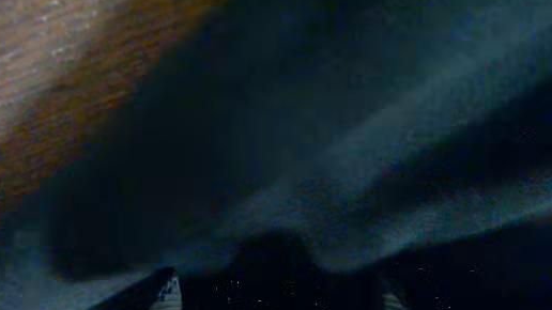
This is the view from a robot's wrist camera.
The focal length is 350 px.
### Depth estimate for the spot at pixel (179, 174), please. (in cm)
~7.8 cm

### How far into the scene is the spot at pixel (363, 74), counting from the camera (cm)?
~6.3 cm

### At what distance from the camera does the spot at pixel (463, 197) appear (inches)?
~3.0 in

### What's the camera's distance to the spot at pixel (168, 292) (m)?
~0.083 m

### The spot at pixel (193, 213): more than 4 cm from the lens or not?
yes

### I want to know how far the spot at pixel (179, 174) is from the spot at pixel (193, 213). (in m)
~0.011 m

